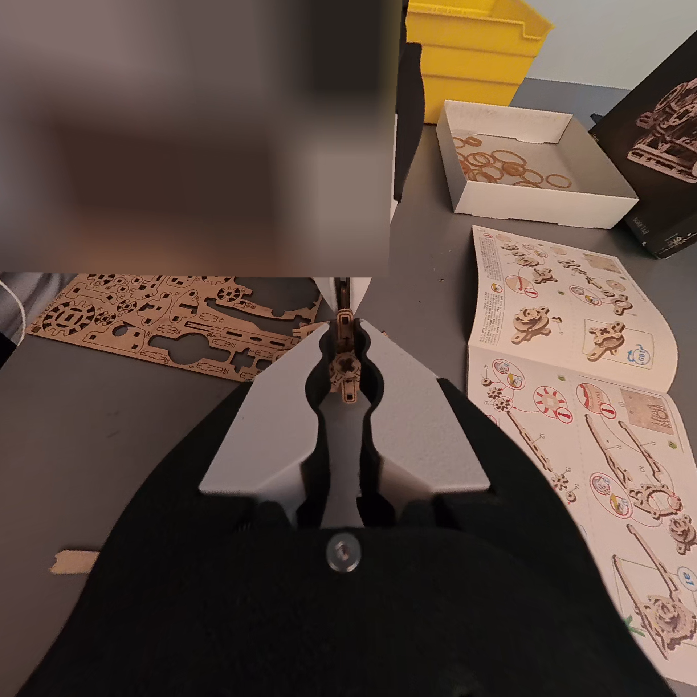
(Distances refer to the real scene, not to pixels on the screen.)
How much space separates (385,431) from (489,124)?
1.555ft

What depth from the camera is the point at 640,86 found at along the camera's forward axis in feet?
1.03

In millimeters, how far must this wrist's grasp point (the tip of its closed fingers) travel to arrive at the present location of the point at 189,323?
120

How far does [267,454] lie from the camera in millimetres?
71

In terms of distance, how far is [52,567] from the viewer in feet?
0.43

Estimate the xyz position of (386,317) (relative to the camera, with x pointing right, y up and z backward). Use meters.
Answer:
(0.029, 0.023, -0.224)

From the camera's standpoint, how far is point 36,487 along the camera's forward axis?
149 millimetres

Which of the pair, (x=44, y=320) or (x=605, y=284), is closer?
(x=44, y=320)

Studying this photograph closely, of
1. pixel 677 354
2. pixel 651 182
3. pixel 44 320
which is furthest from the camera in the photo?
pixel 651 182

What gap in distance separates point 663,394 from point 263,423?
0.28 metres

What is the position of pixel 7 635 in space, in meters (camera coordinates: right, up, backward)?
(-0.141, -0.119, -0.121)

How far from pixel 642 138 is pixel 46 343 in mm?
549

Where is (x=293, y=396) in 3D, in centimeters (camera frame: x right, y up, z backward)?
(-1.7, -1.5, -8.9)

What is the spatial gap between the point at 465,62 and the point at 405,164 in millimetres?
327

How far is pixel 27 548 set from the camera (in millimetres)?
136

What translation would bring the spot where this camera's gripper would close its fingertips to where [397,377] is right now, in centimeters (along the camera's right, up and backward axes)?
(1.8, -2.3, 5.7)

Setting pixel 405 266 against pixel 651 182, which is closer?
pixel 405 266

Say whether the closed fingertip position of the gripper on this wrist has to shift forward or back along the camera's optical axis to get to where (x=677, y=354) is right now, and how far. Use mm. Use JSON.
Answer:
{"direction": "forward", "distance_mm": 73}

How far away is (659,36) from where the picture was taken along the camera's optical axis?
1.95 metres

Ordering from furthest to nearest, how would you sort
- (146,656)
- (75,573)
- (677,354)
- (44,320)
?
(677,354) → (44,320) → (75,573) → (146,656)

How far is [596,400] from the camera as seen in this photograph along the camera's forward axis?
0.20 m

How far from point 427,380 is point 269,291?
167 mm

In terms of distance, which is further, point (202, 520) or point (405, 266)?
point (405, 266)

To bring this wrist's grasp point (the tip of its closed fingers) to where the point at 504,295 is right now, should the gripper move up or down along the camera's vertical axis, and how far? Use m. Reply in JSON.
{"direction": "up", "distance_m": 0.027}

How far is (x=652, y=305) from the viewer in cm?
23.2

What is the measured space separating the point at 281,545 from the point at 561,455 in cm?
19.2

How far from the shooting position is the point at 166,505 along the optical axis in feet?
0.20
